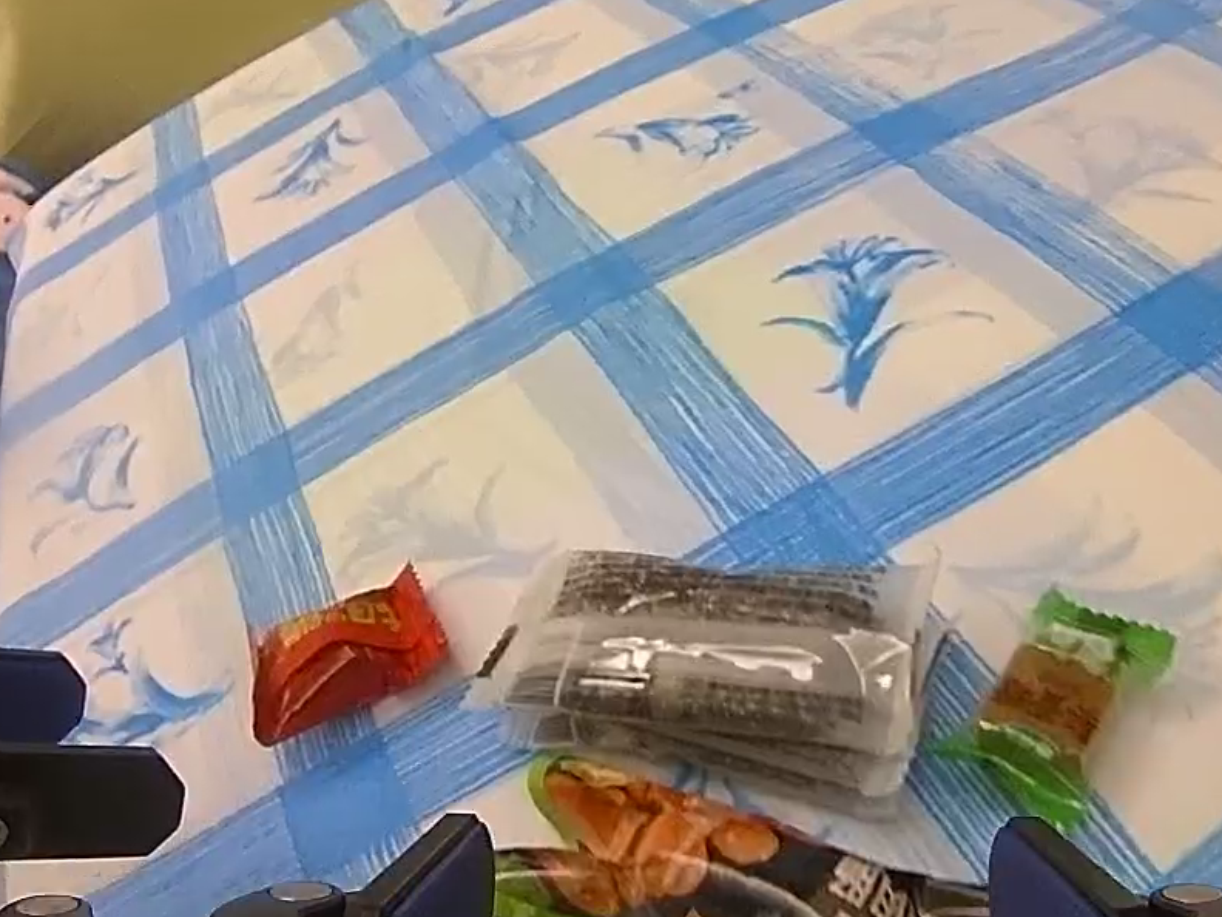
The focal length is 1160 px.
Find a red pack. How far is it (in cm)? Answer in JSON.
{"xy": [369, 647], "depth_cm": 24.1}
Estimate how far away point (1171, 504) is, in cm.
23.3
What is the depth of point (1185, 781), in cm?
19.4
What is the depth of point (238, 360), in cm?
35.4
